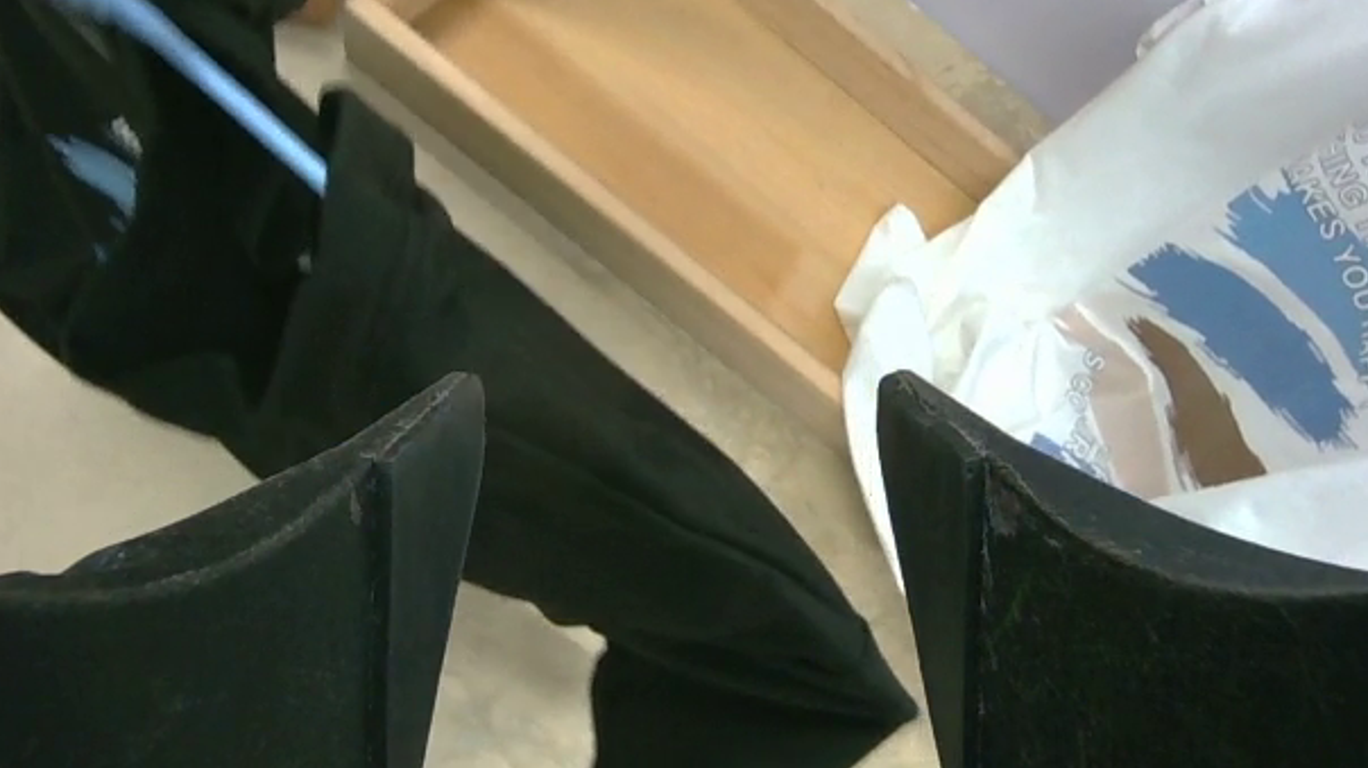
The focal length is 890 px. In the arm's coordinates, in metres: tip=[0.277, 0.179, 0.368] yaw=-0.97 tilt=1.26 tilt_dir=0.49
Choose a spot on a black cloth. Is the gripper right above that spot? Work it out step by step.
Black cloth: at (744, 687)
Where the gripper would land: (617, 431)
Error right in the image: about 0.048 m
Error up in the image: about -0.054 m
Image right, in the arm's axes = (cos(yaw), sin(yaw)) = (cos(-0.97), sin(-0.97)) = (0.565, -0.825)
Image up, in the arm's axes = (-sin(yaw), cos(yaw)) = (0.825, 0.565)
Move = error right * image right + error up * image up = 0.048 * (0.565, -0.825) + (-0.054) * (0.825, 0.565) = (-0.017, -0.070) m
New position = tip + move = (0.277, 0.179) + (-0.017, -0.070) = (0.260, 0.109) m
Length of the move = sqrt((-0.017)^2 + (-0.070)^2) = 0.072 m
Lined up (within 0.02 m)? 0.072 >= 0.02, so no
